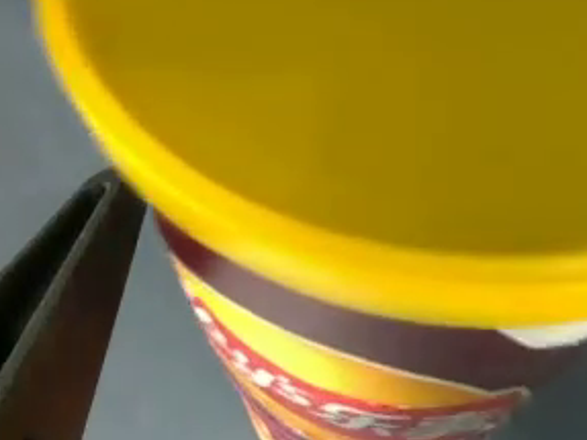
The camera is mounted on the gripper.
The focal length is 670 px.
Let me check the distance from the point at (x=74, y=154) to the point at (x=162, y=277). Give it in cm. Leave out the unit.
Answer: 7.3
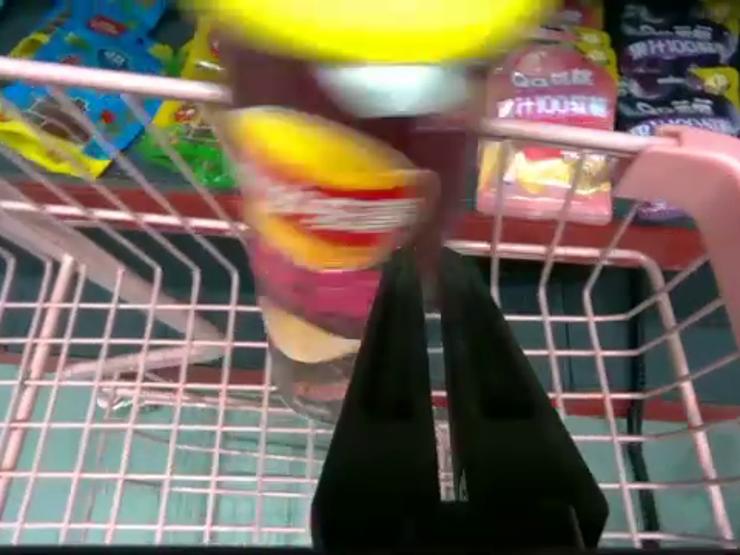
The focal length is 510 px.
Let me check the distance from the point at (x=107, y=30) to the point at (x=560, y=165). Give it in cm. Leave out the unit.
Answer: 39.8
